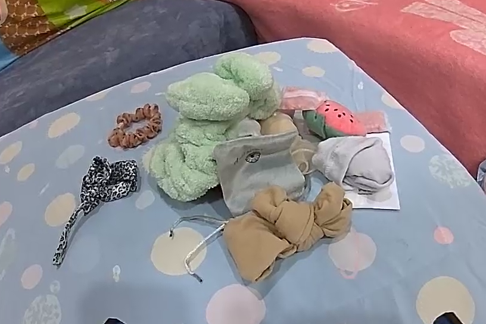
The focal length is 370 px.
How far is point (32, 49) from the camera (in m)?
0.787
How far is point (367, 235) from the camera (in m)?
0.323
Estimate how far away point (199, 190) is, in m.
0.312
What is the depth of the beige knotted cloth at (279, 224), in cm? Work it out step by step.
Actual span ≈ 10.6 cm
Endpoints: (229, 252), (343, 190)
Span in pixels = √((343 - 229)² + (252 - 190)²) = 130 px
Depth = focal length · actual span / span in pixels = 370 · 10.6 / 130 = 30.2 cm
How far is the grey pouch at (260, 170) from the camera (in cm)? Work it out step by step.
Actual span ≈ 7.0 cm
Endpoints: (220, 181), (294, 162)
Span in pixels = √((294 - 220)² + (181 - 162)²) = 76 px
Depth = focal length · actual span / span in pixels = 370 · 7.0 / 76 = 34.1 cm
